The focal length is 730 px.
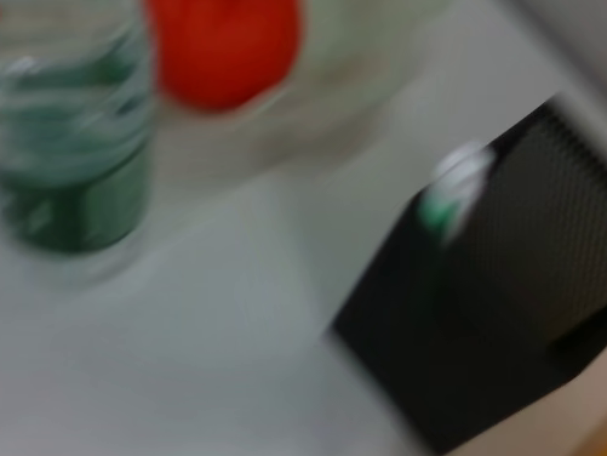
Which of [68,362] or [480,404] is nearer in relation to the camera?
[480,404]

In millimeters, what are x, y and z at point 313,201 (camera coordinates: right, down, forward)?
(5, -12, 345)

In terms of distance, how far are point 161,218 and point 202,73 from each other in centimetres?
6.6

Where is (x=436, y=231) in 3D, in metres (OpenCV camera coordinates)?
(0.041, 0.001, 0.223)

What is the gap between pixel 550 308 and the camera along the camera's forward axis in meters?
0.297

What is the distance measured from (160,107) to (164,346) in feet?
0.389

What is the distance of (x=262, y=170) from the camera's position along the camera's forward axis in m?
0.348

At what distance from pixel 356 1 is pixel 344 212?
0.387 feet

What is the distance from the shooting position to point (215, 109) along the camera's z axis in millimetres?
345

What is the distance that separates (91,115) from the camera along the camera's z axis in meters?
0.220

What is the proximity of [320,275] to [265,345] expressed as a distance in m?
0.041

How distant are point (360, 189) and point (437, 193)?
0.448ft

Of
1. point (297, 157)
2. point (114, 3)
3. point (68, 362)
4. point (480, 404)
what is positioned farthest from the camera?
point (297, 157)

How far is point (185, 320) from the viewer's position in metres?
0.308

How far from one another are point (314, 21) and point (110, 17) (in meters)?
0.200

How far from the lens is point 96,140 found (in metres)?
0.228

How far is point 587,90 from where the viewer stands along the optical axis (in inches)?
16.19

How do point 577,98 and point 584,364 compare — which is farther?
point 577,98

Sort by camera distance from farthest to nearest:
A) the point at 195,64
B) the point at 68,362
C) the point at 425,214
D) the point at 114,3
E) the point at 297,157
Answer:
the point at 297,157 > the point at 195,64 > the point at 68,362 > the point at 425,214 > the point at 114,3

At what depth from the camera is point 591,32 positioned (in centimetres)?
41.2

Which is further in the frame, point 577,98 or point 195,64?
point 577,98

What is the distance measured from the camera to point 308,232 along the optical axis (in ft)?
1.107

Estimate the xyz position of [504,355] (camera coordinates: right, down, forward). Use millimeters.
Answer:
(63, 40, 229)
